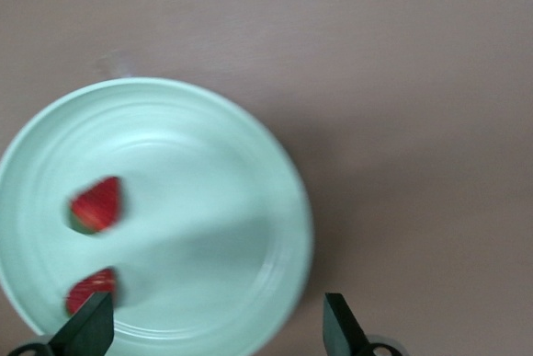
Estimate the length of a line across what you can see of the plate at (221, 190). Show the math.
Real size ≈ 19.7 cm
Edge pixels: (11, 143), (290, 312)
Size in the image = √((290 − 11)² + (312 − 143)²) = 326 px
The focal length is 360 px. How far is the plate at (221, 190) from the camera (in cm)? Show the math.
Distance from the camera = focal length × real size ÷ size in the image = 360 × 19.7 ÷ 326 = 21.8 cm
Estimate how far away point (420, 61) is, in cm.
22.0
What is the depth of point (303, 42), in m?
0.219
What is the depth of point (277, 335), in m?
0.255
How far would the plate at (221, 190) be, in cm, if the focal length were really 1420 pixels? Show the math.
Distance from the camera = focal length × real size ÷ size in the image = 1420 × 19.7 ÷ 326 = 85.8 cm
